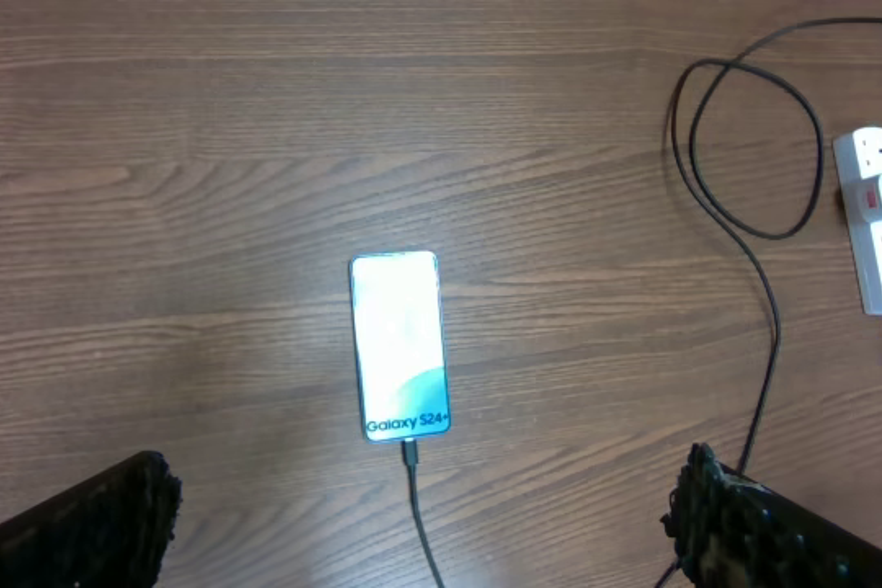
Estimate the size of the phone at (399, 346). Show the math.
Physical span ≈ 15.7 cm
Endpoints: (392, 254), (407, 438)
Span in the image = √((407 - 392)² + (438 - 254)²) = 185 px
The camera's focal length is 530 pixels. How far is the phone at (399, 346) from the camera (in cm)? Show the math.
Distance = focal length × physical span / span in the image = 530 × 15.7 / 185 = 45.0 cm
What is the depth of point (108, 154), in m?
0.417
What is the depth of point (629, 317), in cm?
51.7
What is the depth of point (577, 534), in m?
0.488
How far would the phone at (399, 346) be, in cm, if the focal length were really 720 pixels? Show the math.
Distance = focal length × physical span / span in the image = 720 × 15.7 / 185 = 61.1 cm
